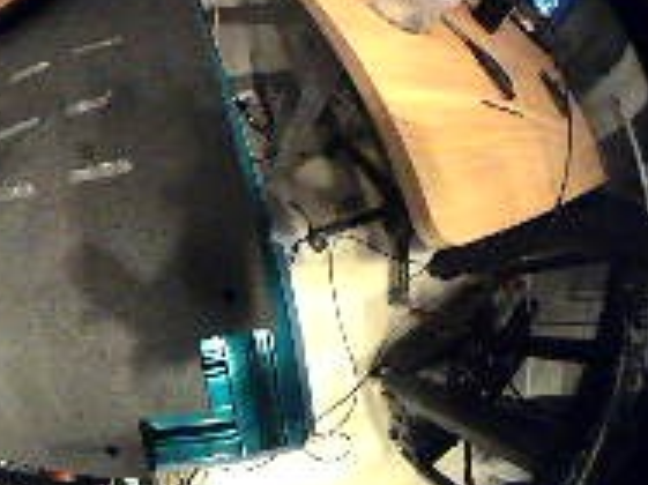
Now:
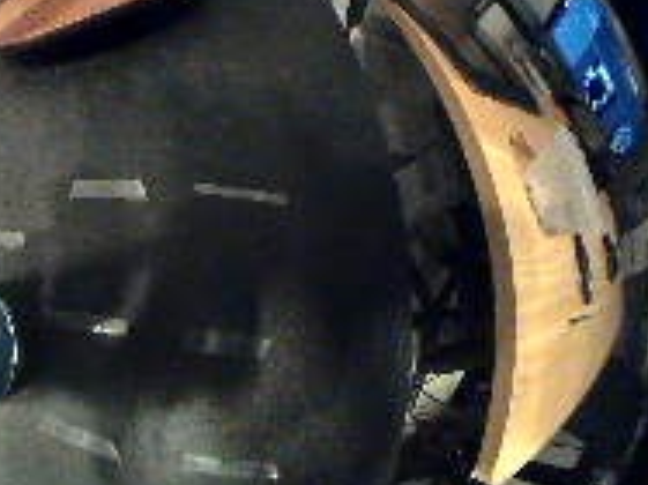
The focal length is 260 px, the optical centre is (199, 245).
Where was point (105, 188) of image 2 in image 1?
[29, 72]
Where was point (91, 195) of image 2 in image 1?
[22, 78]
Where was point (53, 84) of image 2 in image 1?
out of view
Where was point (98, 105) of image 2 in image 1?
[24, 43]
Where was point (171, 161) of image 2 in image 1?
[61, 48]
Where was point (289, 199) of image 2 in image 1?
[123, 39]
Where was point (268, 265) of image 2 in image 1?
[110, 66]
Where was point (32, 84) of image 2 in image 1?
out of view
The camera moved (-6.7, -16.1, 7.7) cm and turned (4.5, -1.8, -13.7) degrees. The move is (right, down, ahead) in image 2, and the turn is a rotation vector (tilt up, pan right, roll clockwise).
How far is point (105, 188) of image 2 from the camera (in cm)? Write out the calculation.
In image 1: (29, 72)
Lens distortion: too large to triangulate
Estimated depth ≈ 14.3 cm
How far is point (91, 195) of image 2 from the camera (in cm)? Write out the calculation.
In image 1: (22, 78)
Lens distortion: too large to triangulate
Estimated depth ≈ 14.2 cm
